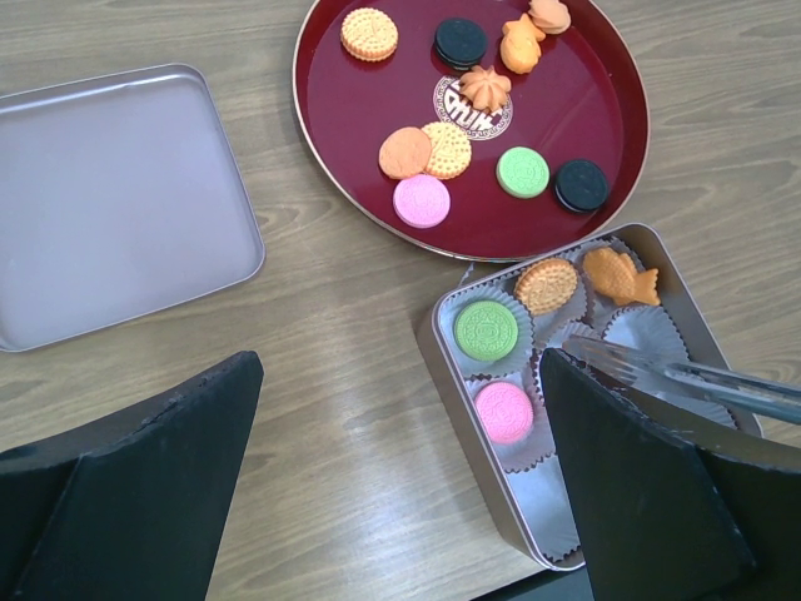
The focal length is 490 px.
Which way, left or right, should the orange cookie at 368,34 be dragged across the image to reach the red plate at 580,107?
=> right
To be placed on the green cookie at 484,328, does the orange cookie at 368,34 have to go down or up in the frame?
=> down
Which vertical direction in the frame gets the green cookie at 484,328 over to the red plate at 580,107?
=> up
In the frame, is the green cookie at 484,328 right or left of the jaws?
=> right
